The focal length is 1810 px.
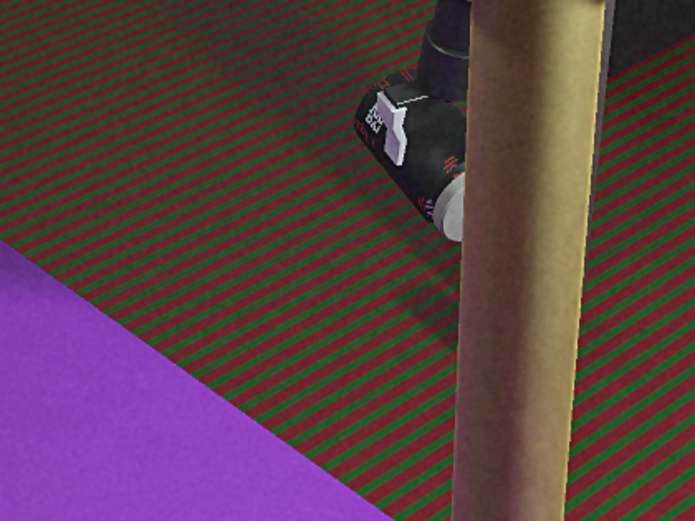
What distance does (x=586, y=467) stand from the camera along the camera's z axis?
2.83m

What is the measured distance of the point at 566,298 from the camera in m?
1.05

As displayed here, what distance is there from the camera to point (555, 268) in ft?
3.38

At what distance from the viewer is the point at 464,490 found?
3.691 feet

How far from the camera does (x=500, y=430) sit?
1084mm

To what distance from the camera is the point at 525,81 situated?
971 millimetres

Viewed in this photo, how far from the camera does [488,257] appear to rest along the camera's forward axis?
1.03 m

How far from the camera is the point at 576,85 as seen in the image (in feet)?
3.21
